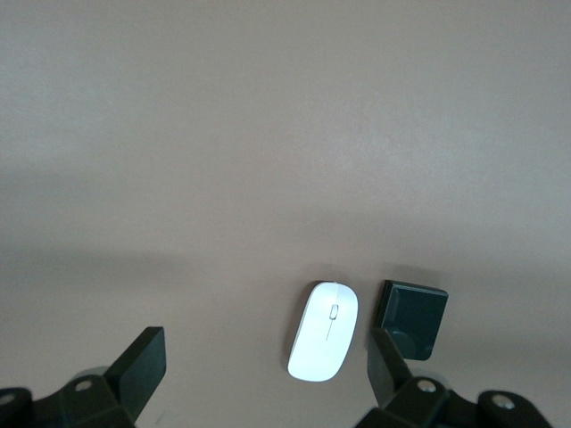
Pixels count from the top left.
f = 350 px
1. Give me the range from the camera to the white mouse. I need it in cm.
34.8
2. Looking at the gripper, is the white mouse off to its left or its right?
right
